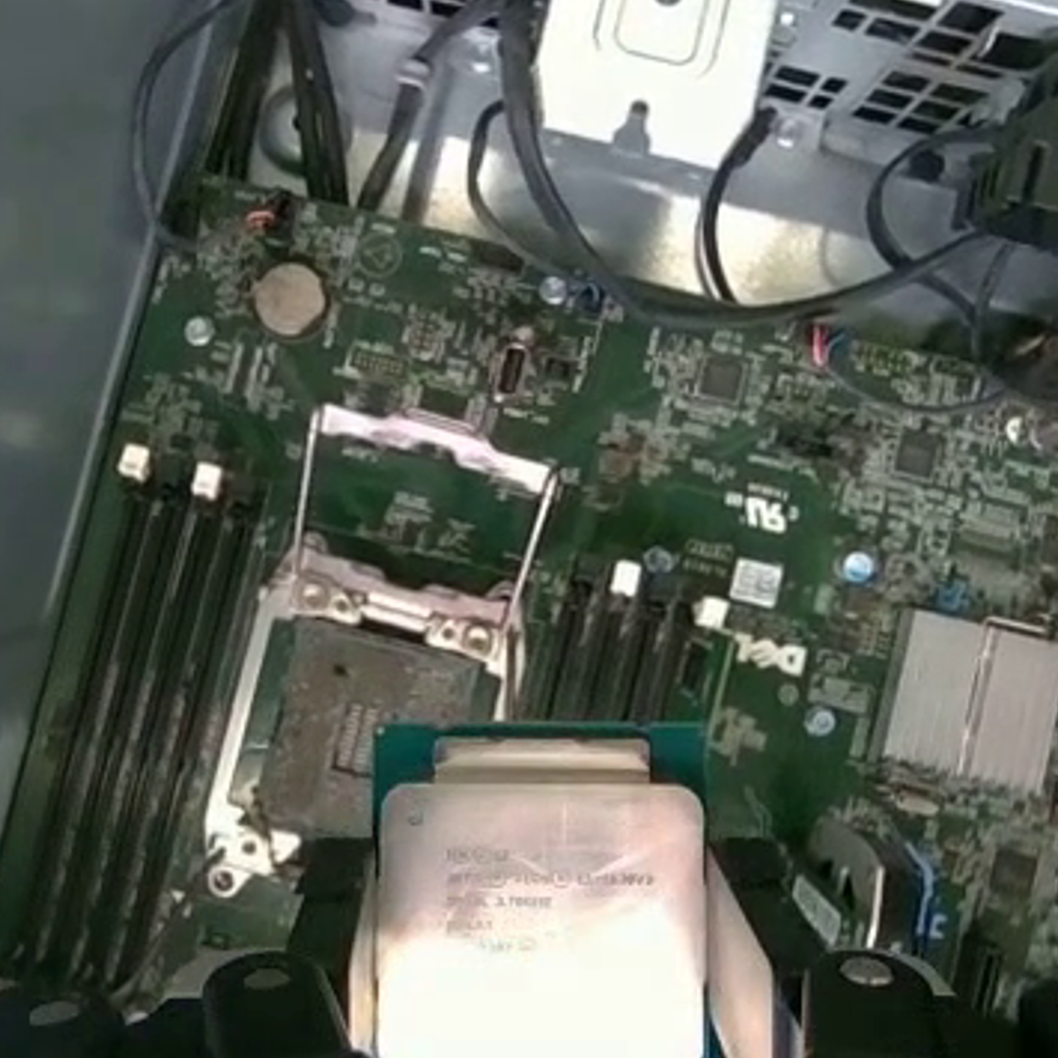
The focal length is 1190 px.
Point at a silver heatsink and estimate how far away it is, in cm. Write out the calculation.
Location: (976, 695)
Edge pixels: (891, 680), (1056, 719)
Apparent span = sqrt((1056 - 891)^2 + (719 - 680)^2) = 170 px
Actual span ≈ 4.6 cm
Depth = focal length * actual span / apparent span = 1190 * 4.6 / 170 = 32.2 cm
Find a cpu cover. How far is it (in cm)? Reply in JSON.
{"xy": [397, 433], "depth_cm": 33.2}
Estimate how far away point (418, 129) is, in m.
0.353
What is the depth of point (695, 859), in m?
0.156
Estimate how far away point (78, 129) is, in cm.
26.6
